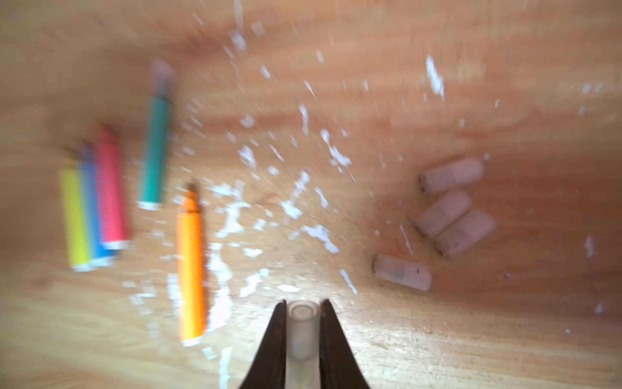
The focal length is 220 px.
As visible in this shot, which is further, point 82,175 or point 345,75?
point 82,175

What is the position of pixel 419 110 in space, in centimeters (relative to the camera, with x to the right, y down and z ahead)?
(8.8, -5.5, 16.5)

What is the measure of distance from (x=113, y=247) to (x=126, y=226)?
1.9 cm

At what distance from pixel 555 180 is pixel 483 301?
88 millimetres

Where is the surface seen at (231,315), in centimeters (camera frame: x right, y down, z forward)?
(-6.0, 9.9, 18.1)

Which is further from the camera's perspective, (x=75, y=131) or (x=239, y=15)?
(x=75, y=131)

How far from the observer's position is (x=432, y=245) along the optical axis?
0.153m

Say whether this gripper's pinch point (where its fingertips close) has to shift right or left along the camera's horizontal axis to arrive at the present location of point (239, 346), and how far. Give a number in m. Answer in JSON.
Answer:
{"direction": "left", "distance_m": 0.051}

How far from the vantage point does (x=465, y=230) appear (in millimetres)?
140

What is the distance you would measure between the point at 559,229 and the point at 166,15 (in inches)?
15.04

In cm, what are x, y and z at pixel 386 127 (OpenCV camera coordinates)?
(6.4, -4.4, 16.9)

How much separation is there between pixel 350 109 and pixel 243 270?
0.502 ft

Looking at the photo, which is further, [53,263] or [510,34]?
[53,263]

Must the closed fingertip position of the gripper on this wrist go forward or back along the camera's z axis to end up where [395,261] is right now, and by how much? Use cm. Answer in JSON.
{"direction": "forward", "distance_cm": 5.5}

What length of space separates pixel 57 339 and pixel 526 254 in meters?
0.414

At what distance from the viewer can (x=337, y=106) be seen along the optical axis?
18.0 cm

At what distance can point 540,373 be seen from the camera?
13.3 centimetres

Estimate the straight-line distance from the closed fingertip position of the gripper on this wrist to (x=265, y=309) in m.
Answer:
0.095

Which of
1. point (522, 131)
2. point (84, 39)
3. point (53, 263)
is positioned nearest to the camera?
point (522, 131)

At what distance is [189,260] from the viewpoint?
18.5cm

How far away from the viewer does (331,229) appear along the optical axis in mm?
170

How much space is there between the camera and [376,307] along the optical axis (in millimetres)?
157

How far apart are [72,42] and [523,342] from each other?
20.04 inches

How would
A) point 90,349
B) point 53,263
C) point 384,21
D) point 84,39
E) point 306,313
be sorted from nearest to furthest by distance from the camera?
point 306,313 < point 384,21 < point 90,349 < point 53,263 < point 84,39

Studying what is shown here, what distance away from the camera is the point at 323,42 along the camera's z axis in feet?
0.622

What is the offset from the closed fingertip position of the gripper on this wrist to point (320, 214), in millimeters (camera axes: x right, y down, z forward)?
(14, -31, 79)

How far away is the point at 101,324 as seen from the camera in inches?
8.28
